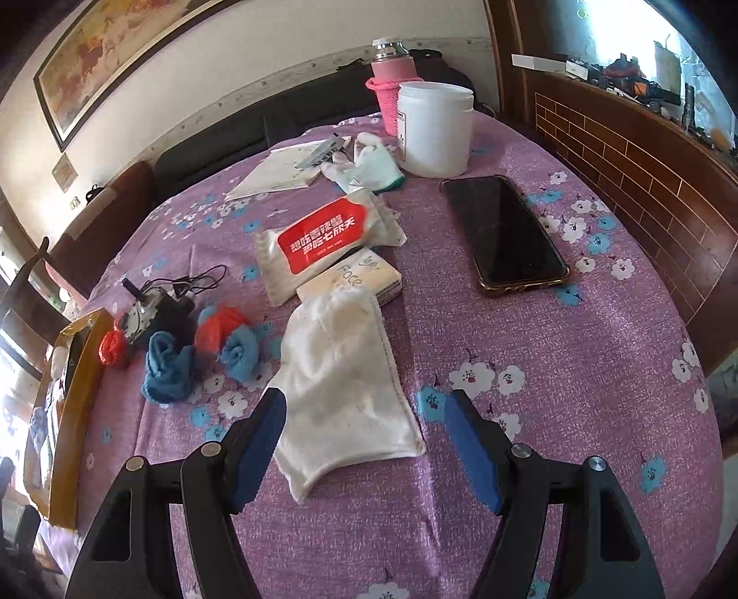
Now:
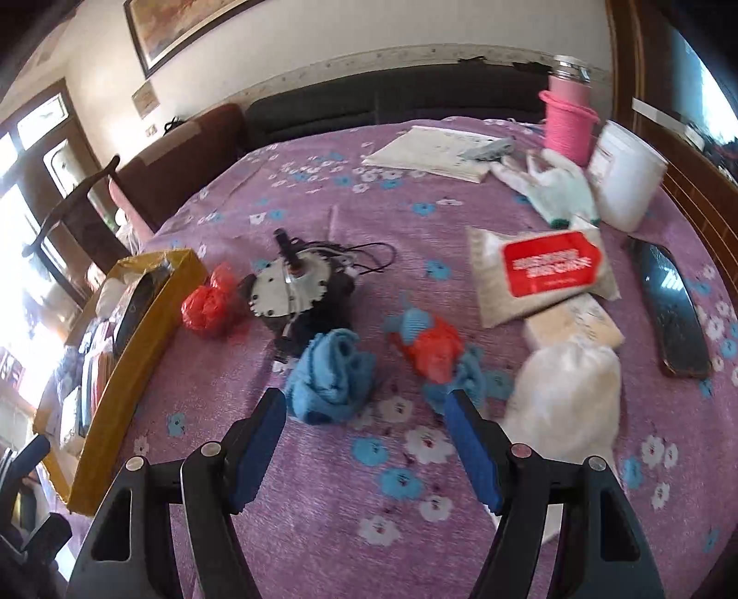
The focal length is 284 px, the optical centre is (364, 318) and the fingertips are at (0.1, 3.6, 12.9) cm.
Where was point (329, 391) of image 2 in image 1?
[157, 374]
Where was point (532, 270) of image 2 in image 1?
[306, 247]
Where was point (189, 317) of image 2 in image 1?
[103, 356]
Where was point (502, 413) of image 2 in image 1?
[279, 368]
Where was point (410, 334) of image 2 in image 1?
[201, 325]
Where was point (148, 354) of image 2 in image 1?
[85, 392]
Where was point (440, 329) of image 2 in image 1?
[219, 315]
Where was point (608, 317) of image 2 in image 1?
[382, 261]
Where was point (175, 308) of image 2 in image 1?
[96, 353]
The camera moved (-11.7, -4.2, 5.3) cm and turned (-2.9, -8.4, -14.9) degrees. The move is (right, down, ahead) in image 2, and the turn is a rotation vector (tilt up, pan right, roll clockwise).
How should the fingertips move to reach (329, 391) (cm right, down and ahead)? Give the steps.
Same point in image 1: (157, 374)
Lens distortion: too large to triangulate
Depth ≈ 13.9 cm
Right of the camera ≈ -1.8 cm
Down from the camera ≈ 3.7 cm
Offset = (right, down, depth) - fingertips = (-1.8, 3.7, 13.9) - (0.1, 3.6, 12.9) = (-1.9, 0.1, 1.0) cm
Would the fingertips close on that exact spot? maybe
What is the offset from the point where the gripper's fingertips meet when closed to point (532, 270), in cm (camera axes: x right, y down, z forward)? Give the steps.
Same point in image 1: (306, 247)
Lens distortion: too large to triangulate
Depth ≈ 17.4 cm
Right of the camera ≈ 11.9 cm
Down from the camera ≈ -3.4 cm
Offset = (right, down, depth) - fingertips = (11.9, -3.4, 17.4) - (0.1, 3.6, 12.9) = (11.8, -7.0, 4.5) cm
Would the fingertips close on that exact spot? no
